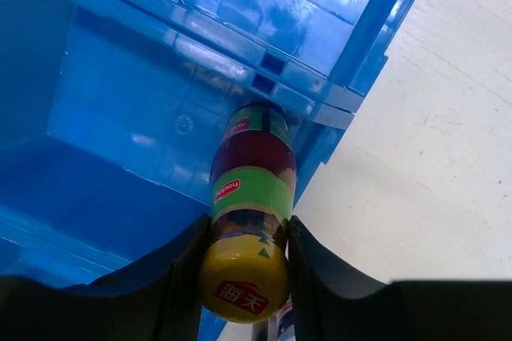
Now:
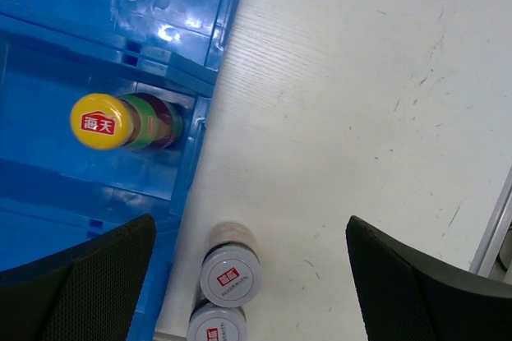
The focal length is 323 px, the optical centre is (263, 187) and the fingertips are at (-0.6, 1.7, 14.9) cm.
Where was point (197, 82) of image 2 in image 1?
[339, 115]
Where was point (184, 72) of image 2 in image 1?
[330, 106]
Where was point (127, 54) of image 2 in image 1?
[261, 74]
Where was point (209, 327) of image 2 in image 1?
out of view
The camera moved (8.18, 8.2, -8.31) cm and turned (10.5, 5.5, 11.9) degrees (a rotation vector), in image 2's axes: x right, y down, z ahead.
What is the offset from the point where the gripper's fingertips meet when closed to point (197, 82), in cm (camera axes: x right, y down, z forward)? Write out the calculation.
Match in image 1: (339, 115)
Lens distortion: small
Without the rotation = (339, 115) rotated by (-10.5, -5.5, -11.9) degrees = (296, 165)
Parallax in x = 296 − 197 = 99 px
Pixels from centre = 296 − 263 = 33 px
Depth = (focal length × move right − pixels from centre × move ahead) / parallax = (323 × 8.18 − 33 × (-8.31)) / 99 = (2642.14 − (-274.23)) / 99 = 2916.37 / 99 = 29.5 cm
Right of the camera = (x − centre x) × depth / focal length = (197 − 263) × 29.5 / 323 = -6.0 cm
Down from the camera = (y − centre y) × depth / focal length = (82 − 187) × 29.5 / 323 = -9.6 cm
From the fingertips = (right, down, depth) − fingertips = (-6.0, -9.6, 29.5) − (-0.6, 1.7, 14.9) = (-5.4, -11.3, 14.6) cm
Would closing now pinch that exact spot? no
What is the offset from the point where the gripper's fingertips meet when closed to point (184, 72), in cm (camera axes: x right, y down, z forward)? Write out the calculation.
Match in image 1: (330, 106)
Lens distortion: small
Without the rotation = (330, 106) rotated by (-10.5, -5.5, -11.9) degrees = (285, 159)
Parallax in x = 285 − 184 = 101 px
Pixels from centre = 285 − 263 = 22 px
Depth = (focal length × move right − pixels from centre × move ahead) / parallax = (323 × 8.18 − 22 × (-8.31)) / 101 = (2642.14 − (-182.82)) / 101 = 2824.96 / 101 = 28.0 cm
Right of the camera = (x − centre x) × depth / focal length = (184 − 263) × 28.0 / 323 = -6.8 cm
Down from the camera = (y − centre y) × depth / focal length = (72 − 187) × 28.0 / 323 = -10.0 cm
From the fingertips = (right, down, depth) − fingertips = (-6.8, -10.0, 28.0) − (-0.6, 1.7, 14.9) = (-6.2, -11.7, 13.1) cm
Would closing now pinch that exact spot? no
